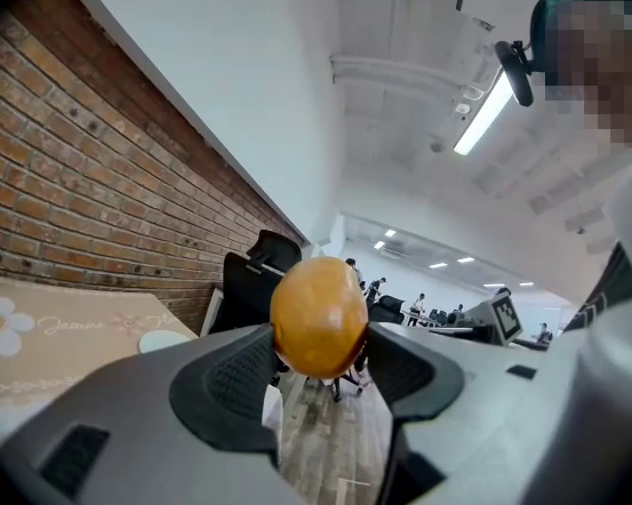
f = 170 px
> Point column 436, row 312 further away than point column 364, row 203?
yep
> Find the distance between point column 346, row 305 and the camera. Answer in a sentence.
The picture puts point column 346, row 305 at a depth of 3.8 in.
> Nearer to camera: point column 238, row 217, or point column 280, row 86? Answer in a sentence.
Point column 238, row 217 and point column 280, row 86 differ in depth, and the closer of them is point column 280, row 86.
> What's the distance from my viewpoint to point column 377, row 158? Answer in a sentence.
Point column 377, row 158 appears at a camera distance of 107.4 in.
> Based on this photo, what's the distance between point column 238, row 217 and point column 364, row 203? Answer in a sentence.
The estimated distance from point column 364, row 203 to point column 238, row 217 is 87.2 in.
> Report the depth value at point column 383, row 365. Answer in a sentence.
The range from the camera to point column 383, row 365 is 3.1 in.
